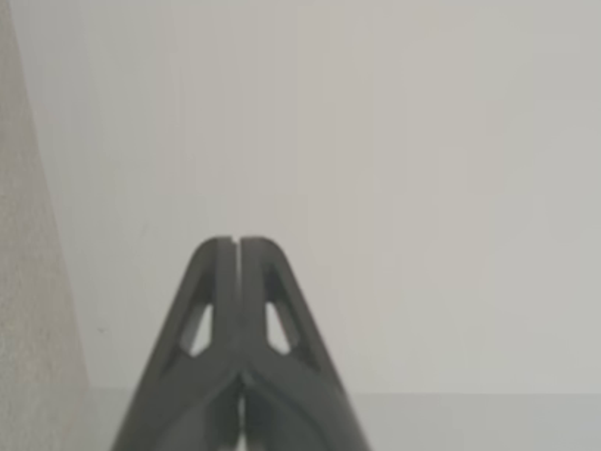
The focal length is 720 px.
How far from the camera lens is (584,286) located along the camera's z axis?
0.578 meters

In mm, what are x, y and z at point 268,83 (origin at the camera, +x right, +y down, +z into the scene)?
(-22, -95, 479)

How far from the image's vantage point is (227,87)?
48.4cm

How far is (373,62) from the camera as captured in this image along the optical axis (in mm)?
461

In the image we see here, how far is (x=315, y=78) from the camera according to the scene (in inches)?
18.70

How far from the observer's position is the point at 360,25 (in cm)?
44.3

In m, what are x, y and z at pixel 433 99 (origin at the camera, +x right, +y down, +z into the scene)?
(0.087, -0.083, 0.477)

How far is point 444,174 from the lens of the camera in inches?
20.56

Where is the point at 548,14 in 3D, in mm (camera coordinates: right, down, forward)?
(148, -127, 436)

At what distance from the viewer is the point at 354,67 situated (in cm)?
46.5

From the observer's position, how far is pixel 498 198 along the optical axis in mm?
526

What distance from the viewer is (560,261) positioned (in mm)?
557
